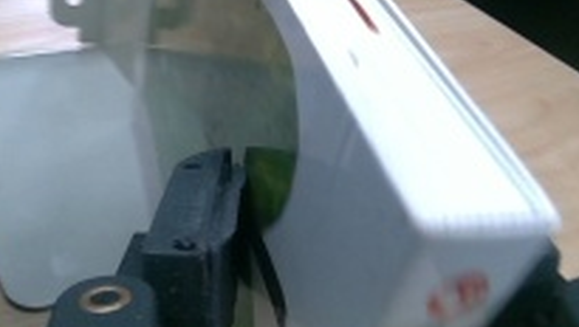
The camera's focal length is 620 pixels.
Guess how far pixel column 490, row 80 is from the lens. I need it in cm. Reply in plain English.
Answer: Pixel column 490, row 80 has a depth from the camera of 37.1 cm.
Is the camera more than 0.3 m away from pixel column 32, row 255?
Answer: no
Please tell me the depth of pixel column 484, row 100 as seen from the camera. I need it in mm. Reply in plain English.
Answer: The camera is separated from pixel column 484, row 100 by 351 mm.
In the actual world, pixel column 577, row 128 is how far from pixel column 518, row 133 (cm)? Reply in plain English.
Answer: The 3D distance between pixel column 577, row 128 and pixel column 518, row 133 comes to 4.5 cm.
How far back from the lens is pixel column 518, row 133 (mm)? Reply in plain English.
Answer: Measured from the camera, pixel column 518, row 133 is 331 mm away.
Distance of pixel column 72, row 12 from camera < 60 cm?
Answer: yes
